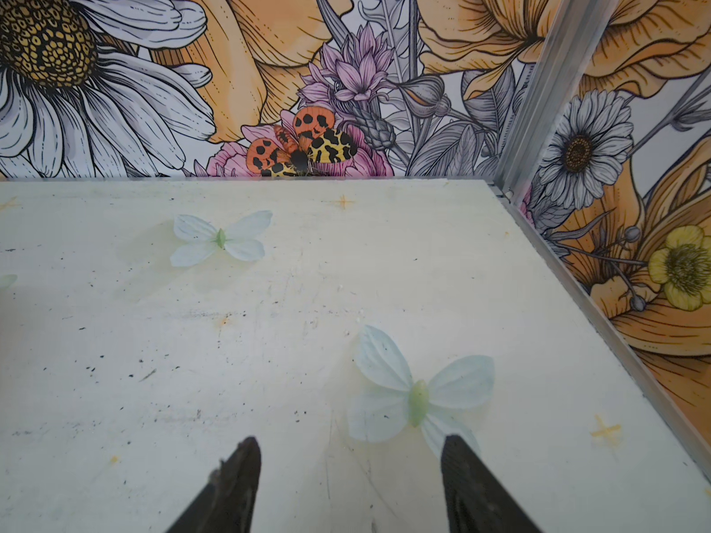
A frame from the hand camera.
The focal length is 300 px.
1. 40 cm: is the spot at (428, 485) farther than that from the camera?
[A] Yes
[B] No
[B]
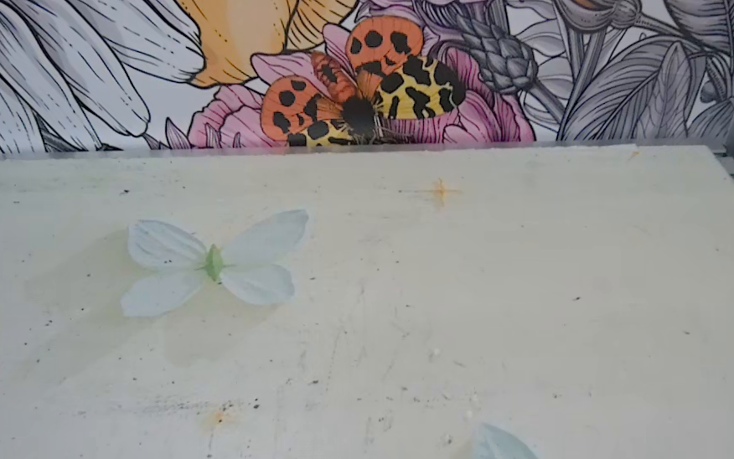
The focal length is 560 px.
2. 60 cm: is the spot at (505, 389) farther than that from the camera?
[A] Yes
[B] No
[B]
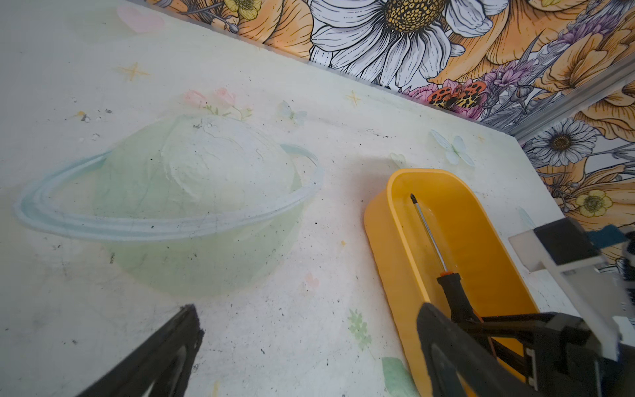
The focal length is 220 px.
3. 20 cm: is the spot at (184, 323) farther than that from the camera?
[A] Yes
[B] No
[B]
